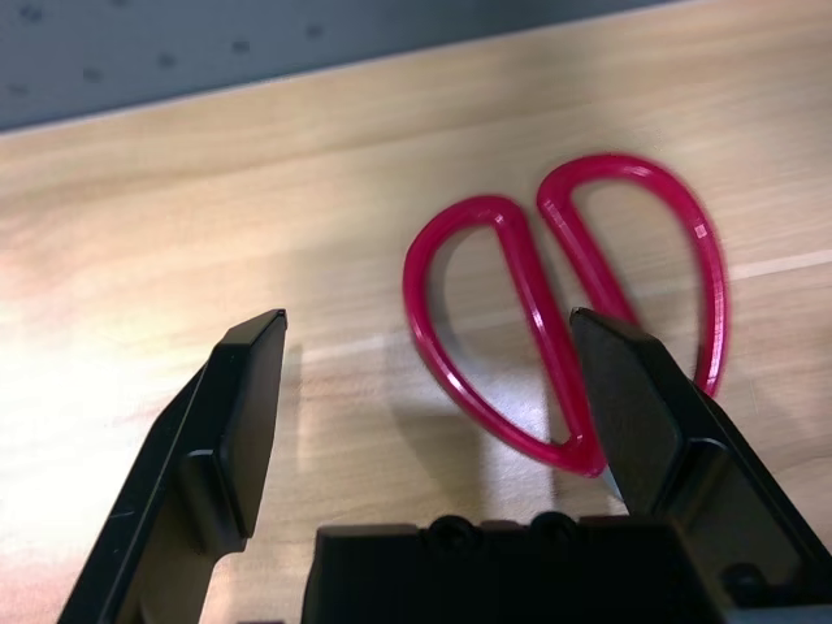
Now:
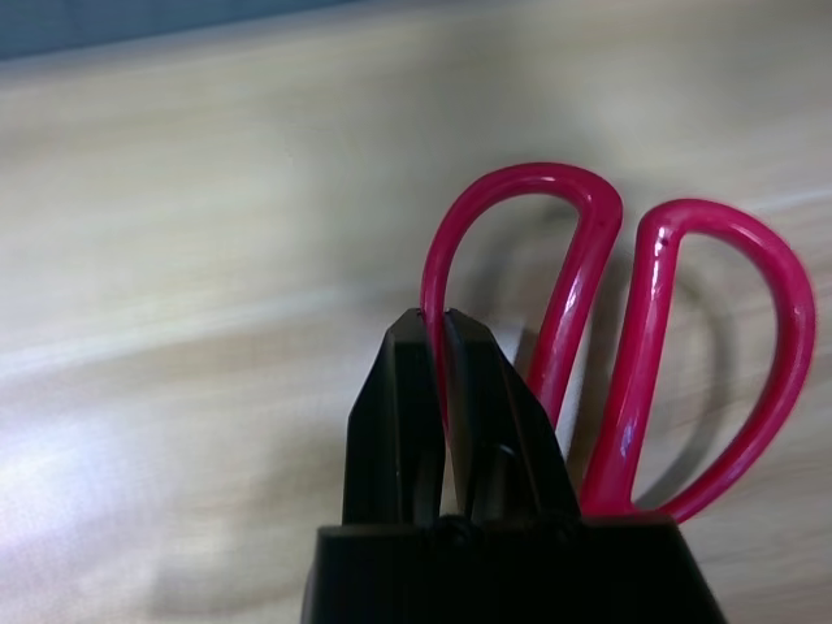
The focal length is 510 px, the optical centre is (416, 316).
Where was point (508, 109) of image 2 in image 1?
[573, 152]
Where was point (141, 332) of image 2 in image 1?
hidden
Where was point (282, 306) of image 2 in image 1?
[350, 349]
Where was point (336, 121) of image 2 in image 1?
[400, 164]
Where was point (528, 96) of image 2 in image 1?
[593, 138]
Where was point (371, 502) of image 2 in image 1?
on the gripper
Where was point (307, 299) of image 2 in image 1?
[373, 343]
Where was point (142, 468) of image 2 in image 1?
hidden
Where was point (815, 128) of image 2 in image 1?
out of view
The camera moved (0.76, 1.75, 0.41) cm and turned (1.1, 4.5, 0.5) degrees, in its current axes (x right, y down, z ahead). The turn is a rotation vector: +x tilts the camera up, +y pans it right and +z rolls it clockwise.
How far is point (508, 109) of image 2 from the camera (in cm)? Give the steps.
In image 1: (573, 152)
Lens distortion: small
With the camera's turn undone = (573, 152) rotated by (-1.1, -4.5, -0.5) degrees = (528, 165)
Disparity in y = 165 - 109 = 56 px
Pixels from centre = 165 - 316 = -151 px
Depth = (focal length * move down - pixels from centre * move ahead) / disparity = (510 * 1.75 - (-151) * 0.41) / 56 = (892.5 - (-61.91)) / 56 = 954.41 / 56 = 17.0 cm
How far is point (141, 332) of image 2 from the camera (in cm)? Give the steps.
In image 1: hidden, so can't triangulate
Depth: about 16.4 cm
